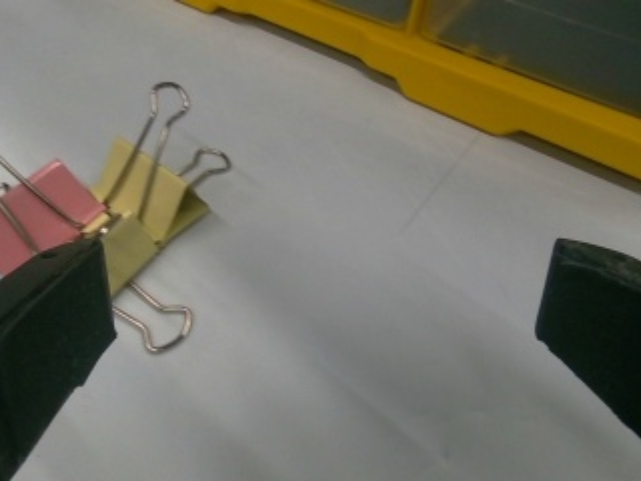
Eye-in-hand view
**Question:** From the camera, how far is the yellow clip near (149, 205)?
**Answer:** From where the picture was taken, the yellow clip near (149, 205) is about 155 millimetres away.

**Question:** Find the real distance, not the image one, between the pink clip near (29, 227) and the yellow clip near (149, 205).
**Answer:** The distance from the pink clip near (29, 227) to the yellow clip near (149, 205) is 41 millimetres.

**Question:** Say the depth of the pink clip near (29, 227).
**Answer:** The depth of the pink clip near (29, 227) is 143 millimetres.

